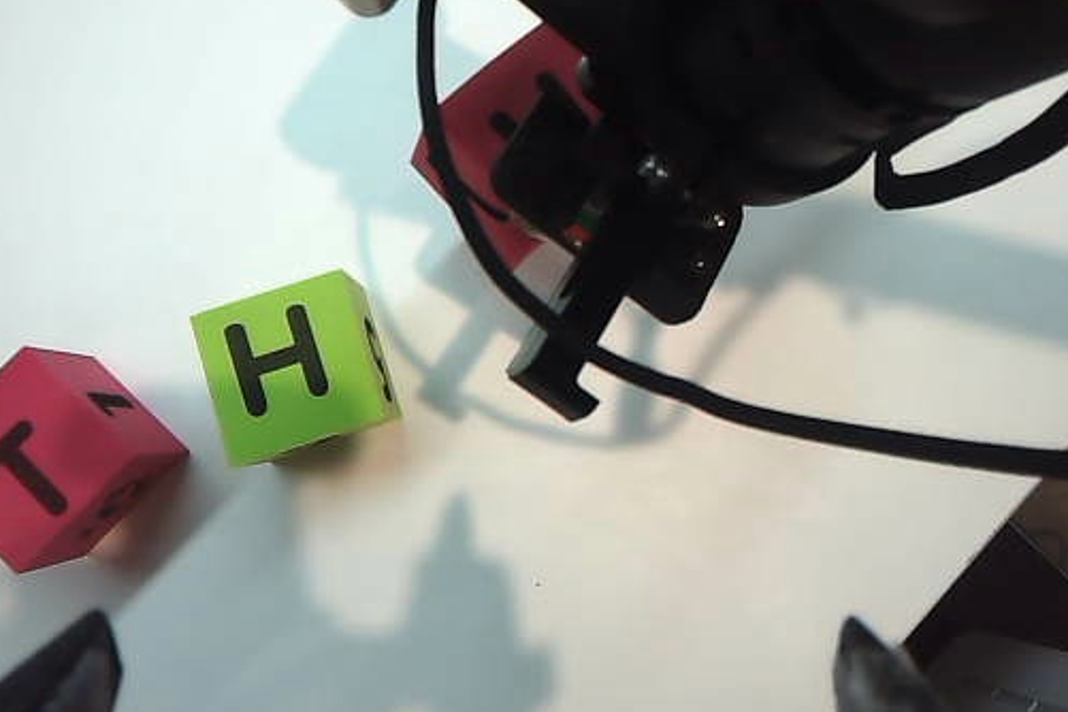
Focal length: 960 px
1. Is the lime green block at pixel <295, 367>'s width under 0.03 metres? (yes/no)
no
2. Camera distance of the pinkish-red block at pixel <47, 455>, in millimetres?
304 millimetres
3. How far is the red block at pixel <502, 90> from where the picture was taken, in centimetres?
28.5 centimetres
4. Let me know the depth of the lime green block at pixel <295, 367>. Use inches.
12.3 inches
